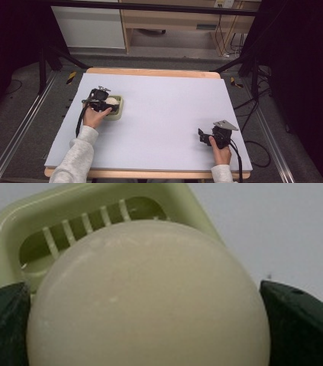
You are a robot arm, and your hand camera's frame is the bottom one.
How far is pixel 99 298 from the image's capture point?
0.078 meters

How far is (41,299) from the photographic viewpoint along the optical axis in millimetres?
80

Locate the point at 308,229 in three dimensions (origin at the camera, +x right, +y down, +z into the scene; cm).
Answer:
(7.1, -2.2, 17.5)

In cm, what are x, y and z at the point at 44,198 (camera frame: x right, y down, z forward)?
(-4.7, -3.0, 12.7)

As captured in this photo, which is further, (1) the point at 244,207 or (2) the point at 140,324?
(1) the point at 244,207

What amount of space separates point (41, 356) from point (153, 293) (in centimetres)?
3.1

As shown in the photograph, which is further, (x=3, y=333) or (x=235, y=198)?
(x=235, y=198)

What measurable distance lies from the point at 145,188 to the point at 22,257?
6.0cm

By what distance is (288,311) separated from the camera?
0.289 feet

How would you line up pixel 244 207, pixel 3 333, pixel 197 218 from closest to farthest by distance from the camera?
pixel 3 333 < pixel 197 218 < pixel 244 207

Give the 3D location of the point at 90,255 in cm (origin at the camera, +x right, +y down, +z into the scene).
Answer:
(-1.8, -0.5, 8.1)

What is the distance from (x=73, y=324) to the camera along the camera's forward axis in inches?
3.04

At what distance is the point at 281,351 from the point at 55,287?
61 mm

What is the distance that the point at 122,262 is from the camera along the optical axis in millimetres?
81

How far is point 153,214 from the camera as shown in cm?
15.0

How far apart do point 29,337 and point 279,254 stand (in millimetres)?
127

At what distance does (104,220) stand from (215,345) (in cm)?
8.3

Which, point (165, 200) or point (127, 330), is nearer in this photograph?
point (127, 330)

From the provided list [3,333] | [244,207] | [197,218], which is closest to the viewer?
[3,333]

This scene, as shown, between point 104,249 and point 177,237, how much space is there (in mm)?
19

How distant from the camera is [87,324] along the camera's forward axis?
0.077 m

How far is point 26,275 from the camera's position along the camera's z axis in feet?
0.431

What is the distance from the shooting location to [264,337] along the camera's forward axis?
88 mm
